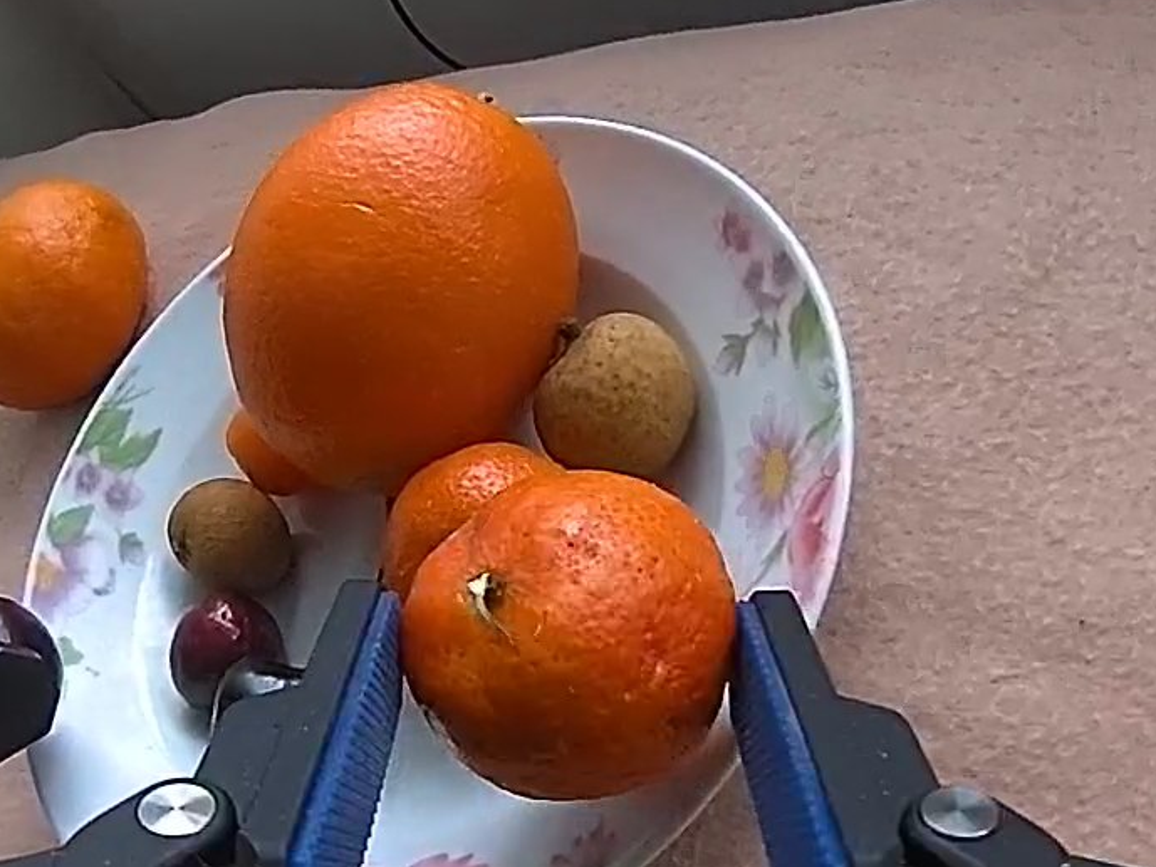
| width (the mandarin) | 3.7 cm |
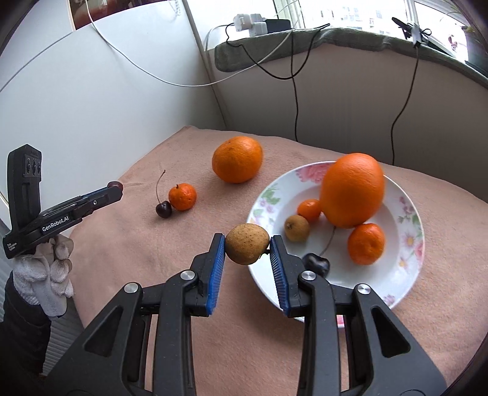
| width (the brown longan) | 2.9 cm |
